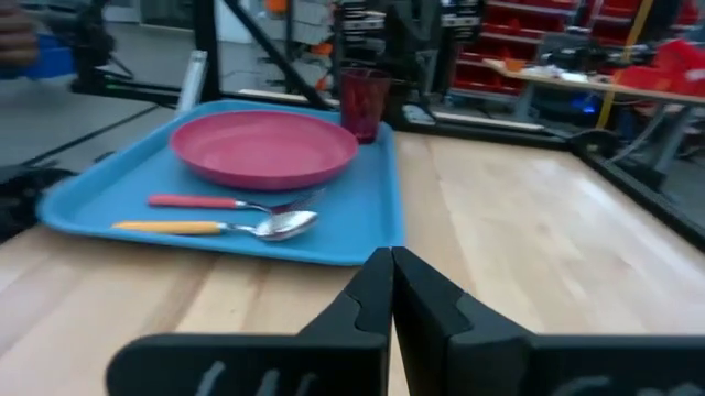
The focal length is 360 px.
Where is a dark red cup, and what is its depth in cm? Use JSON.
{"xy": [366, 83], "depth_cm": 54.5}
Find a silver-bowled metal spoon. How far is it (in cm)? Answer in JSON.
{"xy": [288, 224], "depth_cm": 34.3}
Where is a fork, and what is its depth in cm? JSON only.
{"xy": [160, 199], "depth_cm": 37.4}
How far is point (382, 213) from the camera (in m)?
0.408
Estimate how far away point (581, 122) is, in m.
3.200
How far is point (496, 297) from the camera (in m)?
0.314
